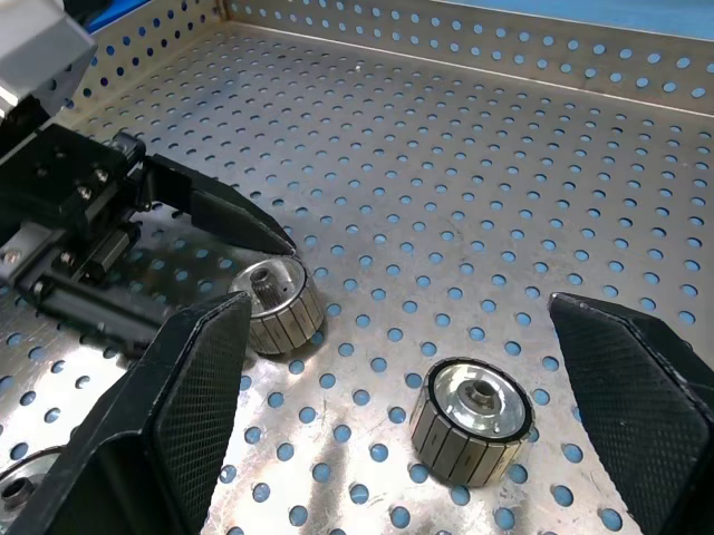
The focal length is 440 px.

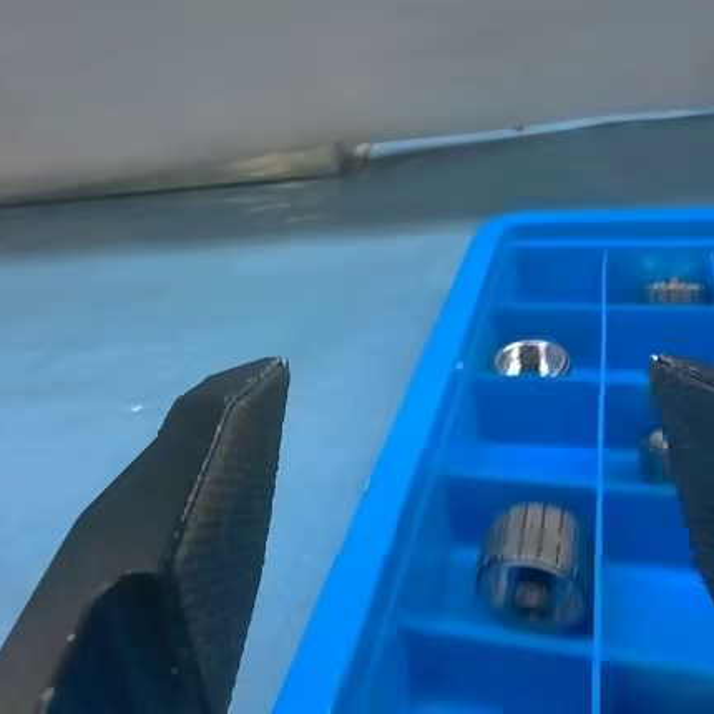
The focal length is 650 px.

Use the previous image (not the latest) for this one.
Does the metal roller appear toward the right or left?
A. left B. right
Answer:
B
